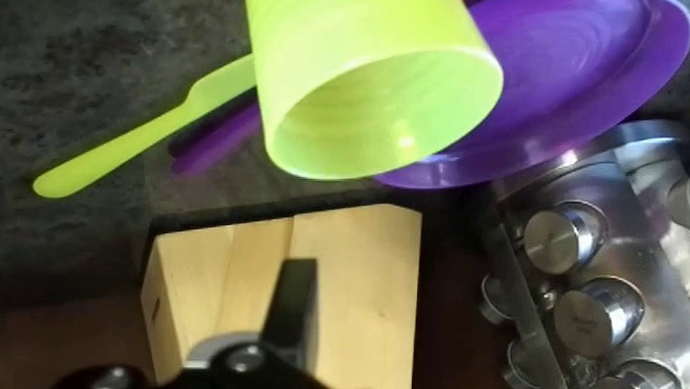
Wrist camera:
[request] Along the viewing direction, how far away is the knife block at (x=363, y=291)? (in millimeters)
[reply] About 481 mm.
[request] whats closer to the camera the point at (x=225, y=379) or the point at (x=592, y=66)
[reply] The point at (x=225, y=379).
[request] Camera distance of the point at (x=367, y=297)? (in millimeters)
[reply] About 479 mm.
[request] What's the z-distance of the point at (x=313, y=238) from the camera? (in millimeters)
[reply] About 491 mm.
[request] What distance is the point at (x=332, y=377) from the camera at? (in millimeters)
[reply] About 446 mm.
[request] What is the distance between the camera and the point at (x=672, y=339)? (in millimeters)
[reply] About 466 mm.
